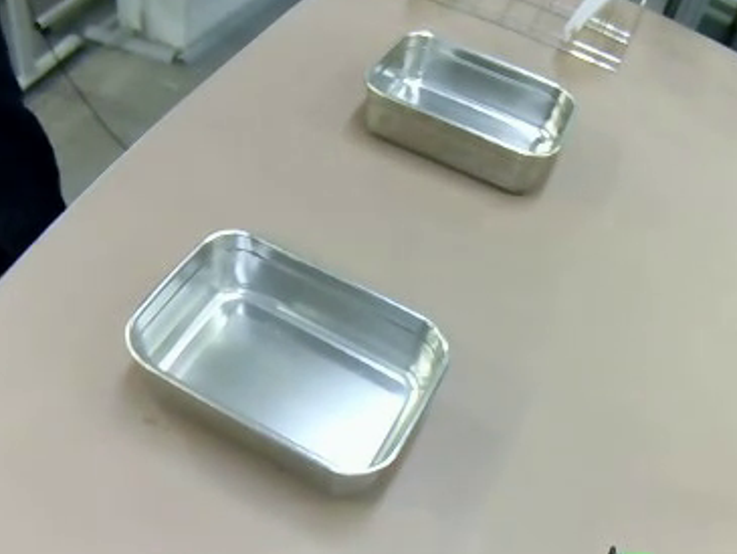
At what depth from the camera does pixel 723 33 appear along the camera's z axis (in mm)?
2555

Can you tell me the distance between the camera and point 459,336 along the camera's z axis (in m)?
0.538

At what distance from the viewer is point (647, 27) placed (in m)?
0.938

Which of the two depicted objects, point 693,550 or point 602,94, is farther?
point 602,94

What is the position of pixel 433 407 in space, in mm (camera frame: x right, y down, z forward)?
(44, 89, 494)

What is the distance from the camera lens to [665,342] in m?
0.565

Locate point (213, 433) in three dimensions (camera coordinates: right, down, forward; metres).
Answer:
(-0.100, 0.099, 0.456)

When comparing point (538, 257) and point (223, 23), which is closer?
point (538, 257)

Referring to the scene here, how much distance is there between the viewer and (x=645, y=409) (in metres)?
0.519

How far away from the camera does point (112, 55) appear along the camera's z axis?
222.4 cm

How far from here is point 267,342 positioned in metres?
0.508

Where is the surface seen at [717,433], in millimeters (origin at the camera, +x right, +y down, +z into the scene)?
(271, 116, 514)

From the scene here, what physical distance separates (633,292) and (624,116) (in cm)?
26.8

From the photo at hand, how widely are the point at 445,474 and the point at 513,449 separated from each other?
0.054 m

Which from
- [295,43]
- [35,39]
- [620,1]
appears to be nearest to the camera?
[295,43]

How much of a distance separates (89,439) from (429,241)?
306mm

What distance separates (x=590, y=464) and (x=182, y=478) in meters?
0.275

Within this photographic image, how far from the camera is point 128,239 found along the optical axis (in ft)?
1.810

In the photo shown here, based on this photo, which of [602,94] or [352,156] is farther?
[602,94]

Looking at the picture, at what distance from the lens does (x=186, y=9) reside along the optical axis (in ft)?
7.028

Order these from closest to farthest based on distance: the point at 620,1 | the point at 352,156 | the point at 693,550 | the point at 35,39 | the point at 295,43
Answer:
the point at 693,550 < the point at 352,156 < the point at 295,43 < the point at 620,1 < the point at 35,39

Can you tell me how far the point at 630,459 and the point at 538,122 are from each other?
1.175ft

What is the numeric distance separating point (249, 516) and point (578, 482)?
22.2 centimetres
